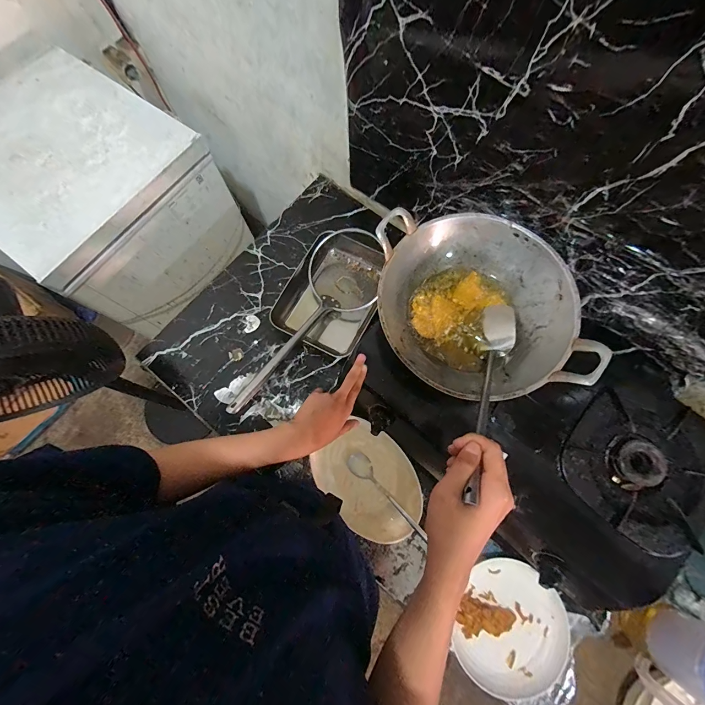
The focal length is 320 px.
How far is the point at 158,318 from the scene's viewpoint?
0.992 meters

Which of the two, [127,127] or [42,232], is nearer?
[42,232]

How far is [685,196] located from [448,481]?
41.3 centimetres

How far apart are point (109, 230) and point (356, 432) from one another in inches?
27.70

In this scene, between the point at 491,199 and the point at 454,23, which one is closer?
the point at 454,23

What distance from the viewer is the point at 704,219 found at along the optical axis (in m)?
0.366

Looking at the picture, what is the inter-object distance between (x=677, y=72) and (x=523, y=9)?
0.162m

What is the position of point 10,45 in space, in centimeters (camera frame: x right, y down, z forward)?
(-96.0, -86.0, 90.9)

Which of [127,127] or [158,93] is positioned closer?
[127,127]

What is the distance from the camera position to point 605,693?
0.526 metres

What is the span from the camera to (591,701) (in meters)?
0.524

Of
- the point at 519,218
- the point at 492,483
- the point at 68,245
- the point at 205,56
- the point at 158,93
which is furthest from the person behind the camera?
the point at 158,93

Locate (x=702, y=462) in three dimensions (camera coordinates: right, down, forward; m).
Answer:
(0.539, 0.169, 0.498)

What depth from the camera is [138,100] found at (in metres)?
0.786

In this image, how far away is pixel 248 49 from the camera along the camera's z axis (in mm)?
642

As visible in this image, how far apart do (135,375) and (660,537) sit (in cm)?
175.9

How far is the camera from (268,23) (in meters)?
0.565

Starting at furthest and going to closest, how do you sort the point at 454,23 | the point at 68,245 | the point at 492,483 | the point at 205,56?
the point at 205,56 → the point at 68,245 → the point at 454,23 → the point at 492,483

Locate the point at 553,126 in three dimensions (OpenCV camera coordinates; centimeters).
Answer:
(24.2, -27.1, 39.0)

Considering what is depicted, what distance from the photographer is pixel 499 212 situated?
1.759 feet

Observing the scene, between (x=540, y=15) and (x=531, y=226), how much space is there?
249 mm

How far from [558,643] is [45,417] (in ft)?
6.227

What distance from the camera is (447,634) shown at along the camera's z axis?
310 mm
